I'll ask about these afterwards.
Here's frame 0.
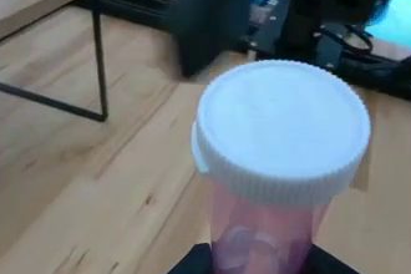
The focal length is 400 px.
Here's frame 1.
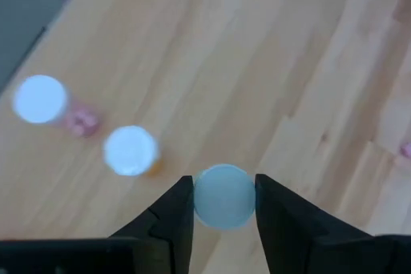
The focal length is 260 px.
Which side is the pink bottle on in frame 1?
left
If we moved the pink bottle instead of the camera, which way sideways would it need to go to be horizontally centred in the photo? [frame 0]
left
